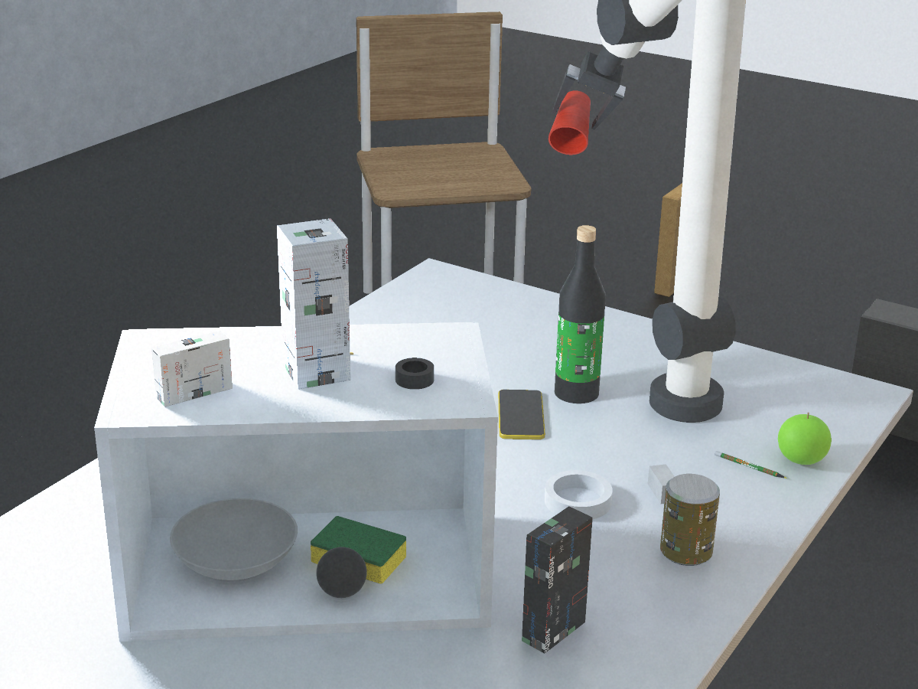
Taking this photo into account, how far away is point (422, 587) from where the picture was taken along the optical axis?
1.907 m

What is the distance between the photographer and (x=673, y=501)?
6.395 feet

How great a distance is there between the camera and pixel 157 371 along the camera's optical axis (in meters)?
1.710

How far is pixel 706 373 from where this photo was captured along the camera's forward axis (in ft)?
7.660

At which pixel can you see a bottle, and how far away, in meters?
(581, 326), 2.324 meters

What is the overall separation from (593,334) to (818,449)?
1.331 feet

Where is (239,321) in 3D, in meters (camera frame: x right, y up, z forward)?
(-0.646, 0.069, 4.194)

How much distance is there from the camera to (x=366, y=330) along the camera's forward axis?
1.916m

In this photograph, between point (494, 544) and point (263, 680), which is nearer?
point (263, 680)

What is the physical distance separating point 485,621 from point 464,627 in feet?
0.093

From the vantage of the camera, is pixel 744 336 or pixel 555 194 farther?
pixel 555 194

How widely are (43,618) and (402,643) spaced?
0.472 metres

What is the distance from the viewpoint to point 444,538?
200.9 cm

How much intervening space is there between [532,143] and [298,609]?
3992 mm

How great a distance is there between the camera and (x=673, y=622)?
6.144 feet

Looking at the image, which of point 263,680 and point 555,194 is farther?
point 555,194

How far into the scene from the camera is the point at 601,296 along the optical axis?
231.9 cm

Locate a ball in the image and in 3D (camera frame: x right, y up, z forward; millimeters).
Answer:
(341, 572), at (-152, -295, 1845)

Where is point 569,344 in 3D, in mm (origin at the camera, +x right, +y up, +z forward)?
(182, -1, 2346)
